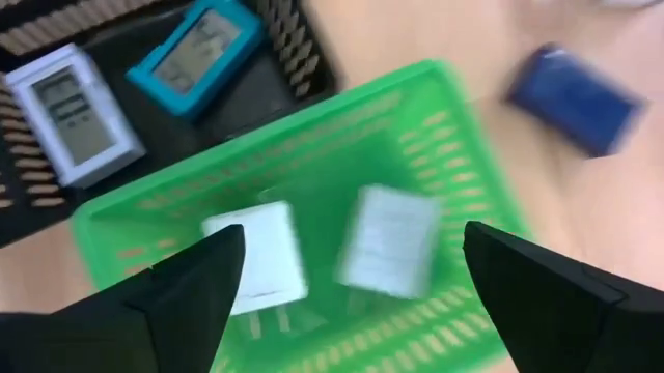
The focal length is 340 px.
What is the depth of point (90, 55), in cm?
17.7
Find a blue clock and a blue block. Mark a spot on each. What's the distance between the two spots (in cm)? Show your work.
Blue clock: pixel (183, 73), depth ≈ 17.0 cm
Blue block: pixel (561, 91), depth ≈ 17.9 cm
Gap across the image ≈ 19.8 cm
Depth gap = 17.9 − 17.0 = 0.9 cm
Distance = √(gap across the image² + depth gap²) = √(19.8² + 0.9²) = 19.8 cm
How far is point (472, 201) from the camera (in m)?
0.144
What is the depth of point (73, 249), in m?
0.173
